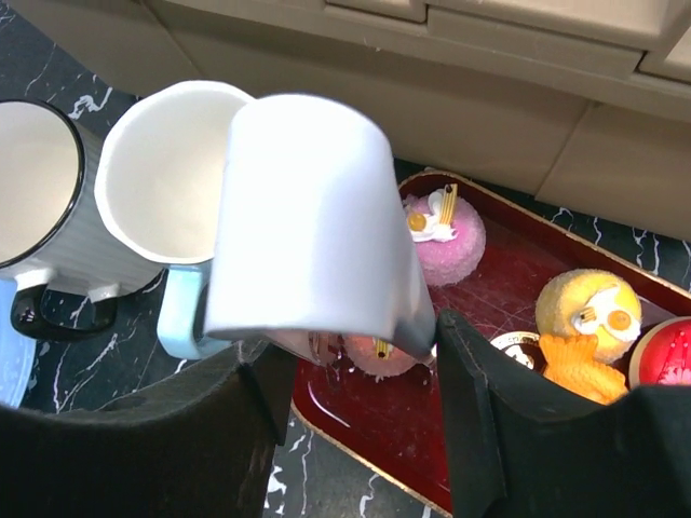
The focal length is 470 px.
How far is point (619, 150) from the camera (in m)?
0.199
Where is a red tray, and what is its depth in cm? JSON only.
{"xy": [375, 418], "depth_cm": 26.9}
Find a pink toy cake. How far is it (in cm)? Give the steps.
Pixel: (445, 221)
Opposite edges: (435, 191), (462, 279)
Size in the image = sqrt((462 - 435)^2 + (279 - 191)^2) = 92 px
Actual size ≈ 5.3 cm
Distance from the camera = focal length * actual size / size in the image = 470 * 5.3 / 92 = 27.1 cm
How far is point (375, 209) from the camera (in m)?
0.103
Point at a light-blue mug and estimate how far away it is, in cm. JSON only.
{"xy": [159, 178], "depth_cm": 19.7}
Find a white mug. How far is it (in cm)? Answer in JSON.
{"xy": [18, 231], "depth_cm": 21.3}
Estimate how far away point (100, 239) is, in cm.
23.6
